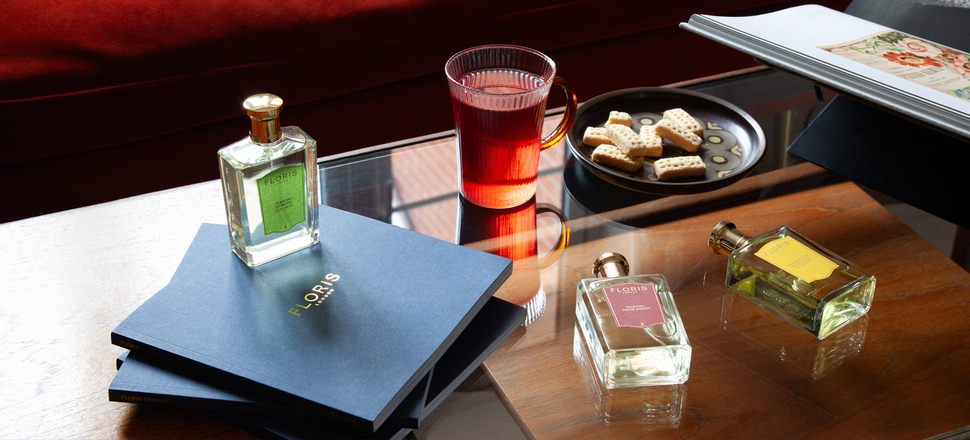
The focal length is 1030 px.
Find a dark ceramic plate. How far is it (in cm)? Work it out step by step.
Location: (647, 109)
Edges: (571, 128), (764, 147)
Span in pixels = √((764 - 571)² + (147 - 128)²) = 194 px
True span ≈ 18.0 cm
Depth = focal length · true span / span in pixels = 1030 · 18.0 / 194 = 95.6 cm
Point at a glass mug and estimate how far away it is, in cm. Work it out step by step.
Location: (502, 120)
Edges: (498, 207), (506, 46)
Span in pixels = √((506 - 498)² + (207 - 46)²) = 161 px
True span ≈ 13.3 cm
Depth = focal length · true span / span in pixels = 1030 · 13.3 / 161 = 85.1 cm
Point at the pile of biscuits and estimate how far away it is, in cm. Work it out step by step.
Location: (648, 143)
Edges: (583, 139), (700, 147)
Span in pixels = √((700 - 583)² + (147 - 139)²) = 117 px
True span ≈ 10.4 cm
Depth = focal length · true span / span in pixels = 1030 · 10.4 / 117 = 91.6 cm
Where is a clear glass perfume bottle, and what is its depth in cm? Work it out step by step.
Location: (269, 186)
Edges: (268, 93), (271, 261)
Span in pixels = √((271 - 268)² + (261 - 93)²) = 168 px
True span ≈ 12.1 cm
Depth = focal length · true span / span in pixels = 1030 · 12.1 / 168 = 74.2 cm
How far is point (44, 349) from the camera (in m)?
0.721
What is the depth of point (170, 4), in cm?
124.6
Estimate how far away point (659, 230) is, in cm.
85.3
